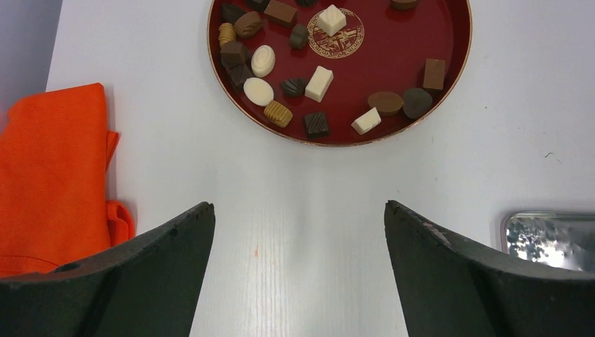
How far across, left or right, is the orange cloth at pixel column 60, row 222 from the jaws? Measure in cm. left: 26.0 centimeters
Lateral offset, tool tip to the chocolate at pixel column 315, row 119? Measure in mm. right: 18 millimeters
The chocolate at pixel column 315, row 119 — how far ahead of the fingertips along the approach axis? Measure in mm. 172 millimeters
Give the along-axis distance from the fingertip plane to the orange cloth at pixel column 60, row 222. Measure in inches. 3.3 inches
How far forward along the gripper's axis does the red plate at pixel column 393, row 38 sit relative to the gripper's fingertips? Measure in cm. 27.0 centimeters
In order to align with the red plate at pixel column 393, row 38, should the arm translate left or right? right
